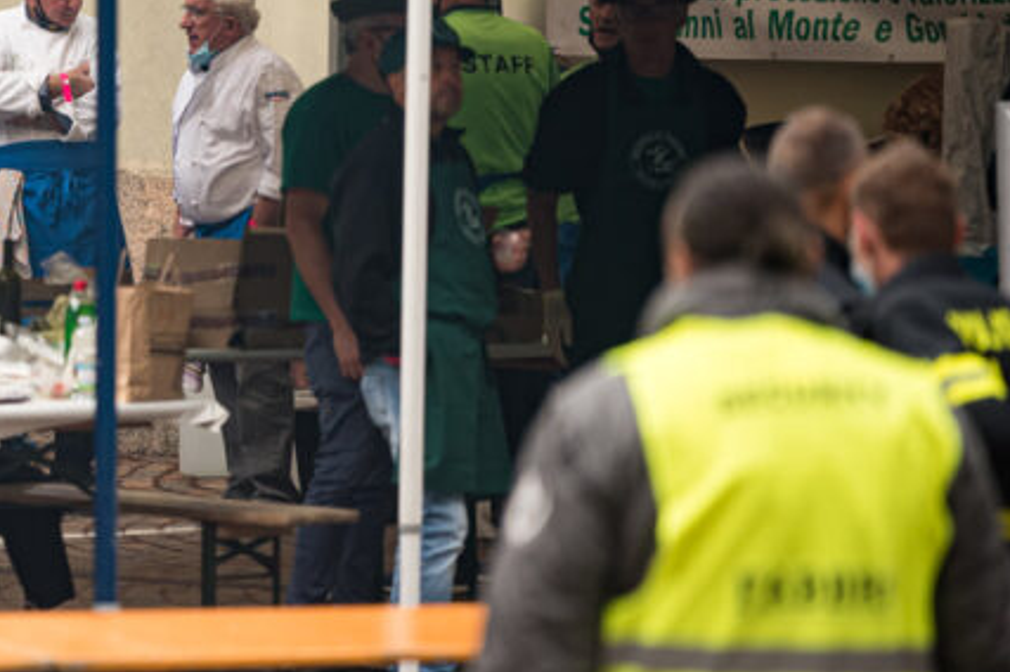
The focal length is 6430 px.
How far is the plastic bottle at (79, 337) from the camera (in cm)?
1980.5
